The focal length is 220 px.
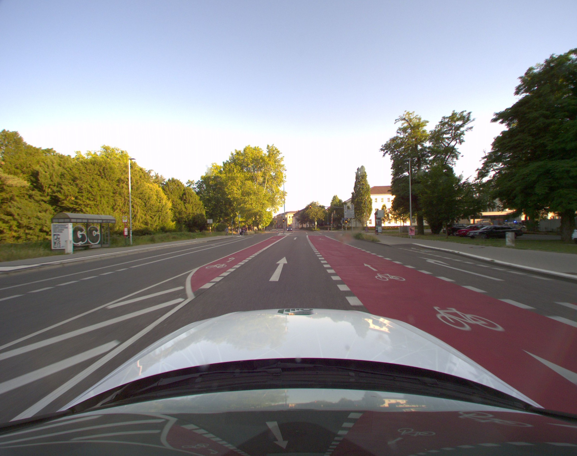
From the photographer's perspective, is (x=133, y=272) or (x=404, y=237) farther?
(x=404, y=237)

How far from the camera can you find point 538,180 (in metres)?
16.8

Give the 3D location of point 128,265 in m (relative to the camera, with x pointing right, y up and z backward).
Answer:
(-7.41, -1.74, -9.73)

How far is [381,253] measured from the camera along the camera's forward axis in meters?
12.0

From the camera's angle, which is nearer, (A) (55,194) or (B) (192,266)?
(B) (192,266)

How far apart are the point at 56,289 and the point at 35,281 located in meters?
2.34

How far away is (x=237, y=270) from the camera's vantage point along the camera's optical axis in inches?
292

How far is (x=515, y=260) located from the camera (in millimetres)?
8865

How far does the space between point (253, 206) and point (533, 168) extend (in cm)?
5041

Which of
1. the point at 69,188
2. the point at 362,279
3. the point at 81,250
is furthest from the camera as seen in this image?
the point at 69,188

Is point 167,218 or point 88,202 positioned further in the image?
point 167,218

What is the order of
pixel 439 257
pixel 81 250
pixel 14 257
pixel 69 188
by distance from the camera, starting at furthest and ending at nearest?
1. pixel 69 188
2. pixel 81 250
3. pixel 14 257
4. pixel 439 257

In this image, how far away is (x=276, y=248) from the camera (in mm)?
15172

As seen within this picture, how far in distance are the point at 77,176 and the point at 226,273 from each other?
46.6 m

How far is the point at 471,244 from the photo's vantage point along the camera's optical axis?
14937 millimetres

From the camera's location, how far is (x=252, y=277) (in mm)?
6481

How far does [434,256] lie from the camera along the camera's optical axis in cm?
1116

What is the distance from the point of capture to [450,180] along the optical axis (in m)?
22.5

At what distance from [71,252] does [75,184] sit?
3274 cm

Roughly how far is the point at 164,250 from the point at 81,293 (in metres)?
12.0

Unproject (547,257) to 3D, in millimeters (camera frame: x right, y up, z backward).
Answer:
(10772, -1284, -9111)

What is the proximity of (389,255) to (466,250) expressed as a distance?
5221mm

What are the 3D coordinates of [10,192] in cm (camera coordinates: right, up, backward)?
(-4495, 535, -3444)
